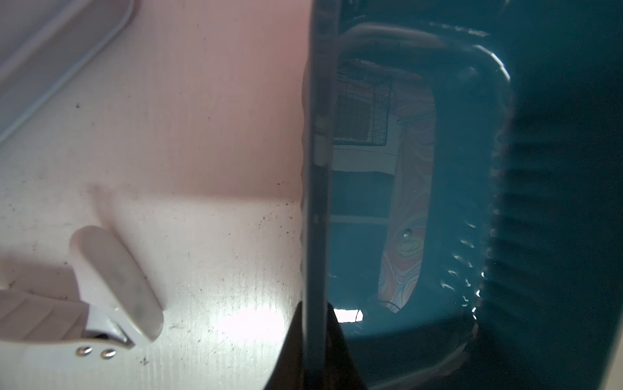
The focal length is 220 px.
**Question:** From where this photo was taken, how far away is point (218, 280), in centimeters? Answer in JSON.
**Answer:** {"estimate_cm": 13.0}

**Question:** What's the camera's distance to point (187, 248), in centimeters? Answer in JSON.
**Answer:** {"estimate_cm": 12.1}

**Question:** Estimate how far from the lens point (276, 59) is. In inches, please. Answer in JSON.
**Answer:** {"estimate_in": 4.7}

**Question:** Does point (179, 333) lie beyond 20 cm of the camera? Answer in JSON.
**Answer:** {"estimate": false}

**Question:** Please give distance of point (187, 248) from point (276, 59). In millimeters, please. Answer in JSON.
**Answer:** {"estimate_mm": 109}

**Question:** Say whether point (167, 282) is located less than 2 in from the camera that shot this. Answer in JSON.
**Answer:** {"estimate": false}

